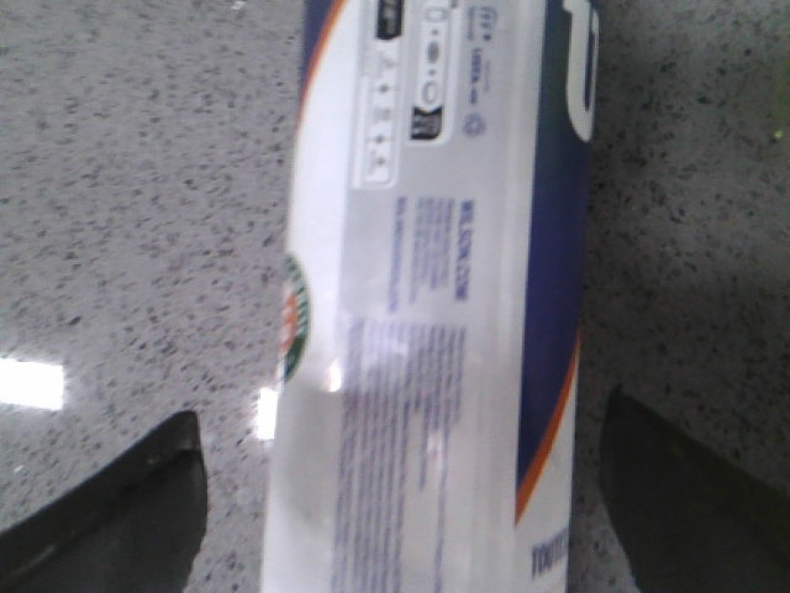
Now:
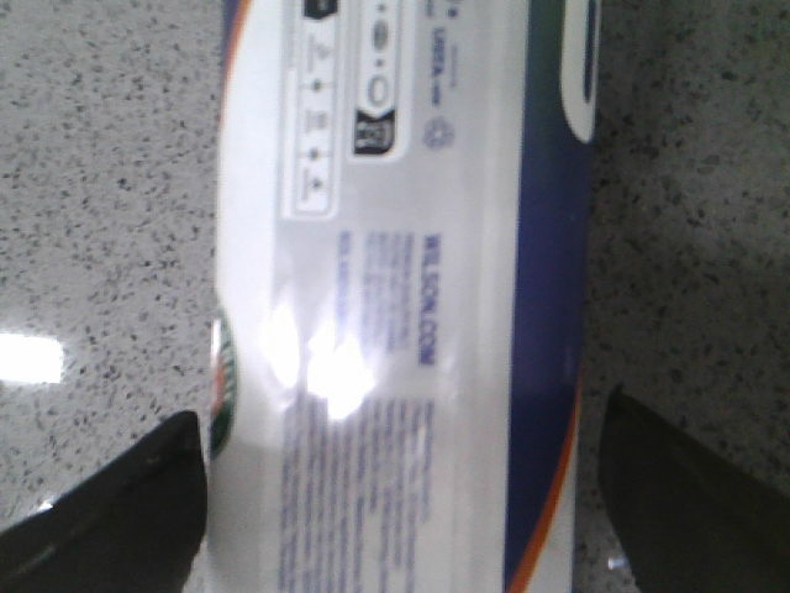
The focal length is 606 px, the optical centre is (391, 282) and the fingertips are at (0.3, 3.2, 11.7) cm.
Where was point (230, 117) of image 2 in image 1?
[310, 114]
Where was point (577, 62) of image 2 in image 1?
[579, 78]
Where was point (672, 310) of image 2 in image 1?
[658, 293]
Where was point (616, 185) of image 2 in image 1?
[611, 188]
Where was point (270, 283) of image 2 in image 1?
[340, 239]
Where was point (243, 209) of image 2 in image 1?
[323, 181]
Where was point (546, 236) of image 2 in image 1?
[553, 206]
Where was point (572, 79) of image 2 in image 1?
[575, 91]
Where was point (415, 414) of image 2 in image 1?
[452, 337]
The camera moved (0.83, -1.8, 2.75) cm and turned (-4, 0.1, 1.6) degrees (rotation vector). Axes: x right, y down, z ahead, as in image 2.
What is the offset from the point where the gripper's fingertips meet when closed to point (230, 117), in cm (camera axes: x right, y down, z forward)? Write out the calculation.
Same point in image 1: (310, 114)
Lens distortion: small
Corrected for the turn = (310, 114) rotated by (4, -0.1, -1.6) degrees = (302, 70)
Parallax in x = 302 − 230 = 72 px
Pixels from centre = 302 − 391 = -89 px
Depth = (focal length × move right − pixels from centre × move ahead) / parallax = (606 × 0.83 − (-89) × 2.75) / 72 = (502.98 − (-244.75)) / 72 = 747.73 / 72 = 10.4 cm
Right of the camera = (x − centre x) × depth / focal length = (230 − 391) × 10.4 / 606 = -2.8 cm
Down from the camera = (y − centre y) × depth / focal length = (117 − 282) × 10.4 / 606 = -2.8 cm
Offset = (right, down, depth) − fingertips = (-2.8, -2.8, 10.4) − (0.3, 3.2, 11.7) = (-3.1, -6.0, -1.3) cm
Between the fingers? no
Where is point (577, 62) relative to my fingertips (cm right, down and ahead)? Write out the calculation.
Same point in image 1: (579, 78)
Lens distortion: small
Corrected for the turn = (579, 78) rotated by (4, -0.1, -1.6) degrees = (576, 24)
Parallax in y = 24 − 62 = -38 px
Pixels from centre = 24 − 282 = -258 px
Depth = (focal length × move down − pixels from centre × move ahead) / parallax = (606 × (-1.8) − (-258) × 2.75) / (-38) = (-1090.8 − (-709.5)) / (-38) = -381.3 / (-38) = 10.0 cm
Right of the camera = (x − centre x) × depth / focal length = (577 − 391) × 10.0 / 606 = 3.1 cm
Down from the camera = (y − centre y) × depth / focal length = (62 − 282) × 10.0 / 606 = -3.6 cm
Offset = (right, down, depth) − fingertips = (3.1, -3.6, 10.0) − (0.3, 3.2, 11.7) = (2.8, -6.8, -1.7) cm
Between the fingers? no
